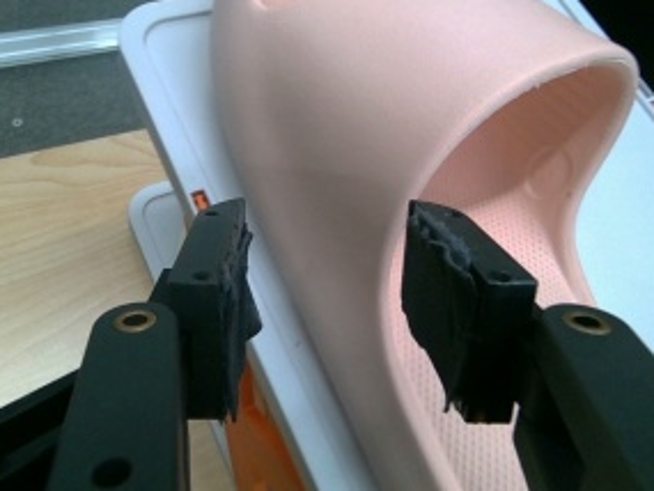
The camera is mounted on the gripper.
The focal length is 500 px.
Question: Camera-to-surface at (283, 313) range? Give it in millimeters. A rough figure will do. Just the number.
Answer: 161

Question: Camera-to-surface at (51, 326) range? Give it in millimeters. A rough figure will do. Just the number.
Answer: 288

Question: Camera-to-surface at (26, 44) range? Give it in millimeters. A rough figure will do. Just the number.
Answer: 1039

Question: Camera-to-surface at (395, 372) range? Give it in millimeters. A rough figure will do. Just the number.
Answer: 140

Question: Camera-to-surface at (386, 81) range? Give it in millimeters. A rough figure will do. Just the number.
Answer: 145

Question: Camera-to-surface at (377, 102) range? Give it in millimeters. A rough figure will do. Just the number.
Answer: 144

Question: Is the surface at (588, 258) at less than 530 mm from the camera?
Answer: yes

